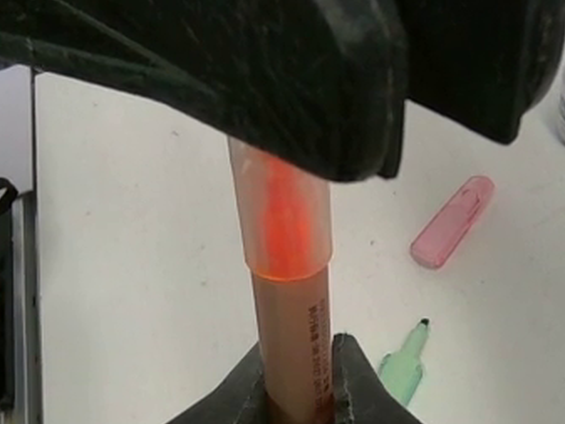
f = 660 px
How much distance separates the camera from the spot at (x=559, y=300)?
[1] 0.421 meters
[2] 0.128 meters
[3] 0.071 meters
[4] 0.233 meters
1
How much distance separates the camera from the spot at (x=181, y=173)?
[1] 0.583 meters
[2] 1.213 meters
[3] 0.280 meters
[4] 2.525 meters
1
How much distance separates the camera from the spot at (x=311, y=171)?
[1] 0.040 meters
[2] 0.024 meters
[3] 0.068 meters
3
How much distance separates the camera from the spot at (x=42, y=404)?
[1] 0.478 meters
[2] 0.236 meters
1
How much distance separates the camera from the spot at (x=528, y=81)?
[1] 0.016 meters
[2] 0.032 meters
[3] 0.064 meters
3
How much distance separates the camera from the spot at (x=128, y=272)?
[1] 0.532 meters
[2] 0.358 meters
1
